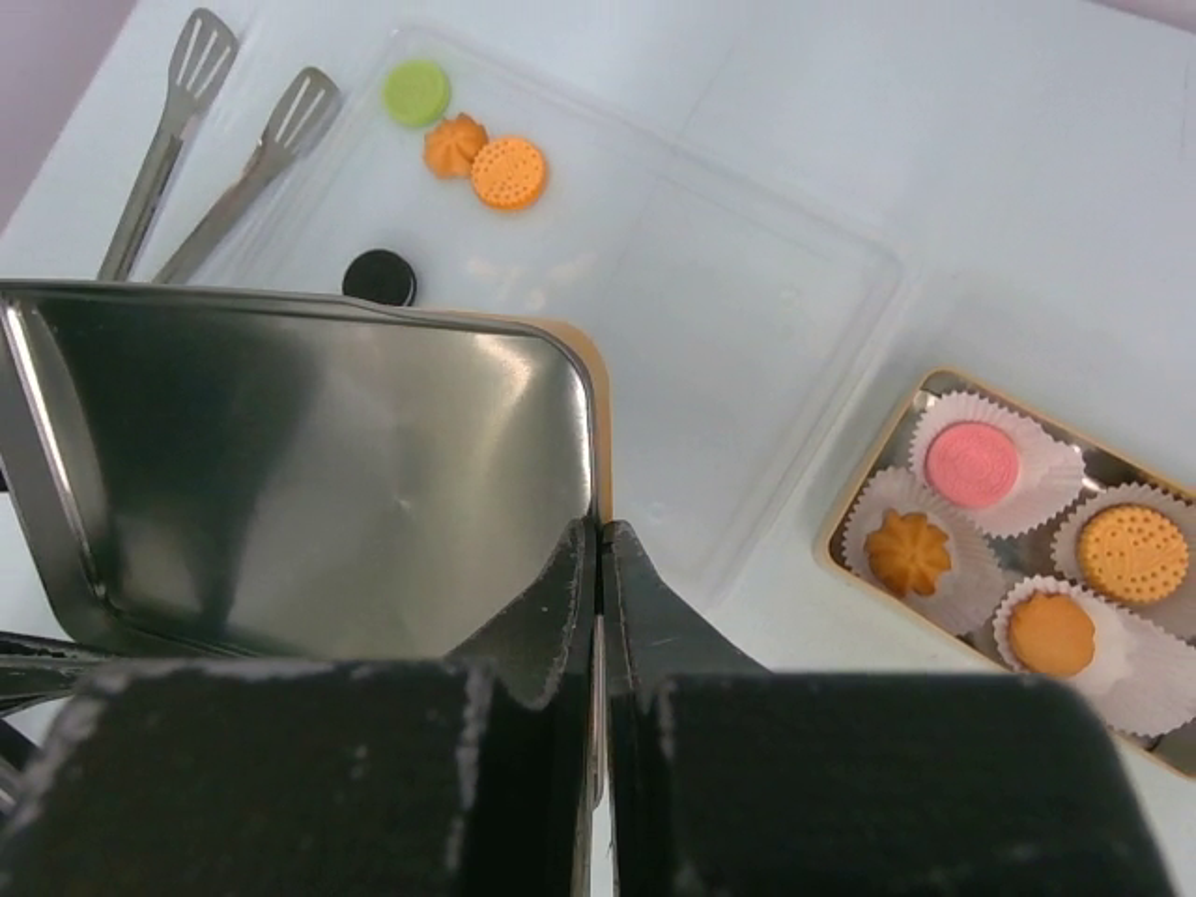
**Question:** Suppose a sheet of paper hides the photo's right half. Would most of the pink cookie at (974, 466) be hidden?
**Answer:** yes

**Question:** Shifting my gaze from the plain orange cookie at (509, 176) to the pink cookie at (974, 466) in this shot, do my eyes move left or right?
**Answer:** right

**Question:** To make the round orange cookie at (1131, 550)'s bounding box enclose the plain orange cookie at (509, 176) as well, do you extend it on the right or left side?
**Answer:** left

